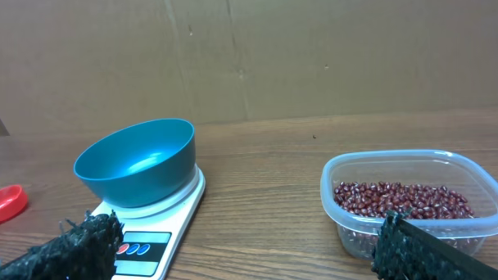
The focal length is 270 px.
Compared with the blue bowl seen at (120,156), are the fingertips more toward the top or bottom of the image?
Bottom.
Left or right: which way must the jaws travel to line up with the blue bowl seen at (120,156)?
Left.
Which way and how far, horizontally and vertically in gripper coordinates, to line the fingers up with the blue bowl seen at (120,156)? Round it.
Left: 0.22 m / down: 0.15 m.
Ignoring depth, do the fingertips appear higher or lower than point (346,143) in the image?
Lower.
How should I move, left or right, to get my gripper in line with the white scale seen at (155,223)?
Left.
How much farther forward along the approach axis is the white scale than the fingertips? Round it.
0.19 m.
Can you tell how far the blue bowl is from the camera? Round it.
0.43 m.
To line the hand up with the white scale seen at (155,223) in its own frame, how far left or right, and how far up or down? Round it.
Left: 0.13 m / down: 0.18 m.
